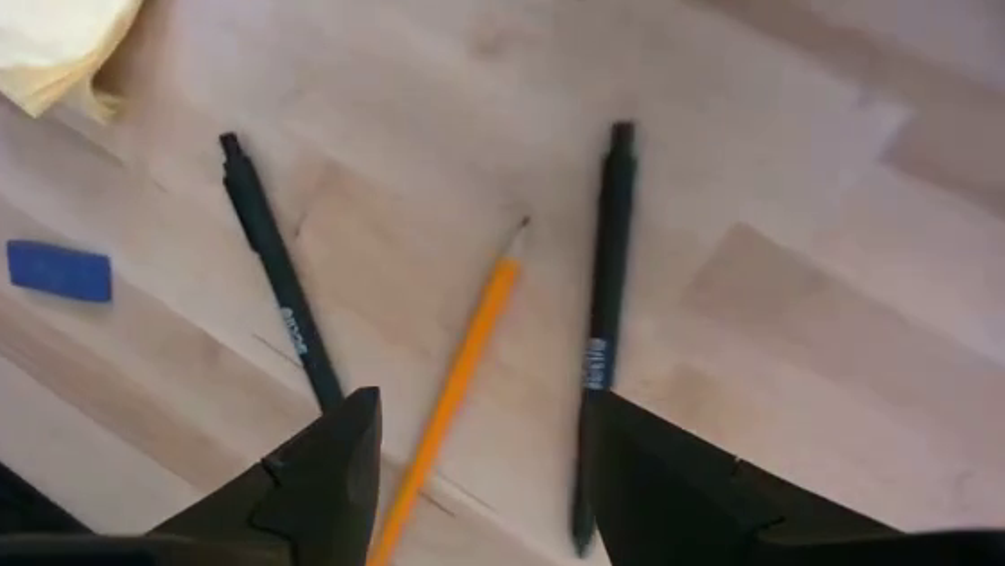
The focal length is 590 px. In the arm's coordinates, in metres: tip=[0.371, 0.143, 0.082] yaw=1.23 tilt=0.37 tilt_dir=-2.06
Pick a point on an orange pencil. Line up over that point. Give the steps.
Orange pencil: at (506, 266)
Going straight down, the gripper lands at: (566, 297)
Gap right in the picture ≈ -0.020 m
Gap up in the picture ≈ 0.009 m
Picture right, in the arm's axes = (cos(yaw), sin(yaw)) = (cos(1.23), sin(1.23)) = (0.334, 0.942)
Picture up, in the arm's axes = (-sin(yaw), cos(yaw)) = (-0.942, 0.334)
Move = gap right * picture right + gap up * picture up = -0.020 * (0.334, 0.942) + 0.009 * (-0.942, 0.334) = (-0.015, -0.016) m
New position = tip + move = (0.371, 0.143) + (-0.015, -0.016) = (0.356, 0.127) m
Length of the move = sqrt((-0.015)^2 + (-0.016)^2) = 0.022 m
Lined up to begin with (within 0.02 m)? 0.022 >= 0.02, so no
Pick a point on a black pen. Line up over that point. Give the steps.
Black pen: at (244, 185)
Going straight down, the gripper lands at: (566, 297)
Gap right in the picture ≈ -0.113 m
Gap up in the picture ≈ 0.032 m
Picture right, in the arm's axes = (cos(yaw), sin(yaw)) = (cos(1.23), sin(1.23)) = (0.334, 0.942)
Picture up, in the arm's axes = (-sin(yaw), cos(yaw)) = (-0.942, 0.334)
Move = gap right * picture right + gap up * picture up = -0.113 * (0.334, 0.942) + 0.032 * (-0.942, 0.334) = (-0.068, -0.096) m
New position = tip + move = (0.371, 0.143) + (-0.068, -0.096) = (0.303, 0.047) m
Length of the move = sqrt((-0.068)^2 + (-0.096)^2) = 0.118 m
Lined up to begin with (within 0.02 m)? 0.118 >= 0.02, so no
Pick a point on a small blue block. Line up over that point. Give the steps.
Small blue block: at (61, 270)
Going straight down, the gripper lands at: (566, 297)
Gap right in the picture ≈ -0.215 m
Gap up in the picture ≈ -0.007 m, after correcting for the viewing angle (in raw pixels, the point is above the landing spot)
Picture right, in the arm's axes = (cos(yaw), sin(yaw)) = (cos(1.23), sin(1.23)) = (0.334, 0.942)
Picture up, in the arm's axes = (-sin(yaw), cos(yaw)) = (-0.942, 0.334)
Move = gap right * picture right + gap up * picture up = -0.215 * (0.334, 0.942) + (-0.007) * (-0.942, 0.334) = (-0.065, -0.205) m
New position = tip + move = (0.371, 0.143) + (-0.065, -0.205) = (0.306, -0.062) m
Length of the move = sqrt((-0.065)^2 + (-0.205)^2) = 0.215 m
Lined up to begin with (within 0.02 m)? 0.215 >= 0.02, so no
